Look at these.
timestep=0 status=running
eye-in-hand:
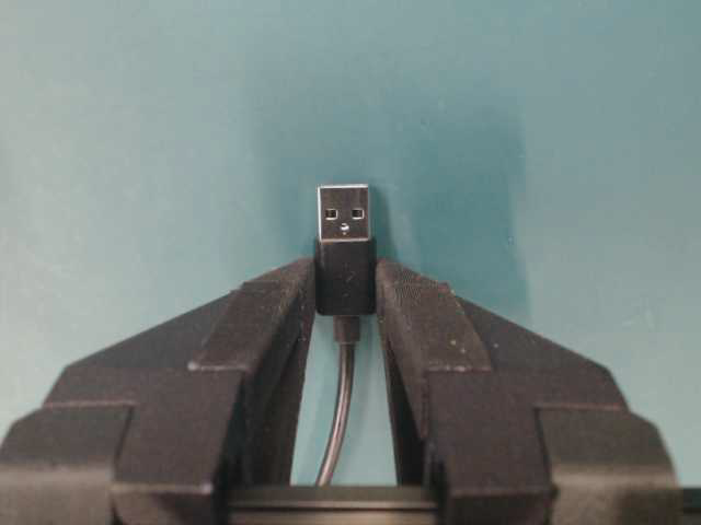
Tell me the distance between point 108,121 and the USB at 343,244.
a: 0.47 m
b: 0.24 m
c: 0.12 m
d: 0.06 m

d

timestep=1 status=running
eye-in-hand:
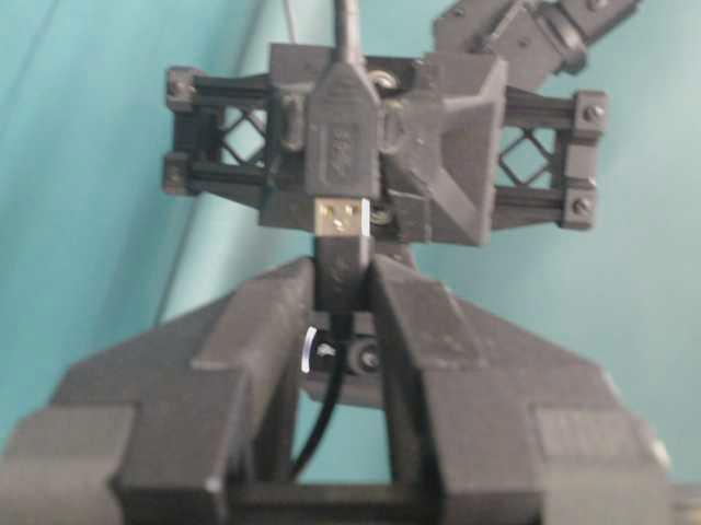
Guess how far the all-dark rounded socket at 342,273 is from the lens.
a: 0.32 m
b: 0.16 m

b

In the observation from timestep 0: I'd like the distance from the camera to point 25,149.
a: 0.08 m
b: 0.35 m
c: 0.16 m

c

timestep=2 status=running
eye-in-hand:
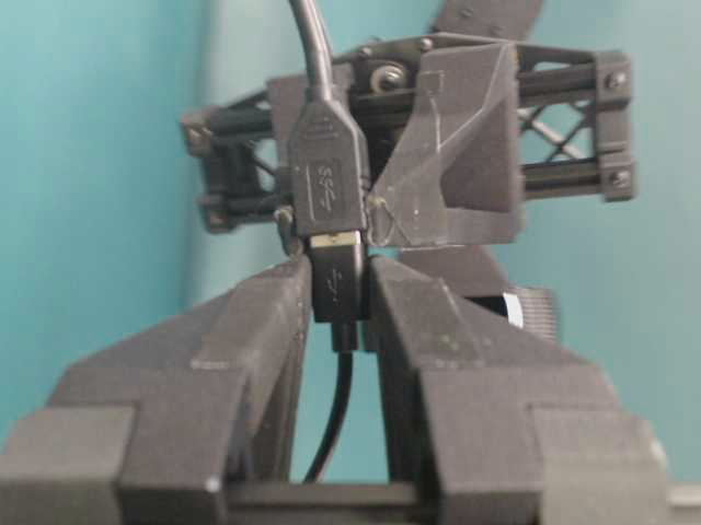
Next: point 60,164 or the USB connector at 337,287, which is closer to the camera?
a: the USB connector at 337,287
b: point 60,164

a

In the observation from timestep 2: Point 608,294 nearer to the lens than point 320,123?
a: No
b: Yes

a

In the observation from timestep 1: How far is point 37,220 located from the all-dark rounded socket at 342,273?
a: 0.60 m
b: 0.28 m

b

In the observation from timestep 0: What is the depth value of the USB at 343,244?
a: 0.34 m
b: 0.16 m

b

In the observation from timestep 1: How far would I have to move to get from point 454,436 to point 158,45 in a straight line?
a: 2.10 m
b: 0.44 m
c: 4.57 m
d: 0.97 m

b

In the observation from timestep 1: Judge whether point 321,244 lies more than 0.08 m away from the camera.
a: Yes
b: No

a

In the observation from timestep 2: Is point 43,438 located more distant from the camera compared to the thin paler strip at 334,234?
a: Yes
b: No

b

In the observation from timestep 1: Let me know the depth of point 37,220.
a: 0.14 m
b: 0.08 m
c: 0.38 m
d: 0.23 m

c

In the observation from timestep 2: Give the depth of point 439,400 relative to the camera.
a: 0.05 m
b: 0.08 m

b

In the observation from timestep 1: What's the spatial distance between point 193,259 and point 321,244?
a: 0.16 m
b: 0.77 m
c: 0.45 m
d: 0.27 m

c

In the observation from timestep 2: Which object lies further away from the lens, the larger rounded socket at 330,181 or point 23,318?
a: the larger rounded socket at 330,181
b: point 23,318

b

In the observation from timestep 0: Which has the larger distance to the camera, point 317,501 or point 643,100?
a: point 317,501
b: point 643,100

b

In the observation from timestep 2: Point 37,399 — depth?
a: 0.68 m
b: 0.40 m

b

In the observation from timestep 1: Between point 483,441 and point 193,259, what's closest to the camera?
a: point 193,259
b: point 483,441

b

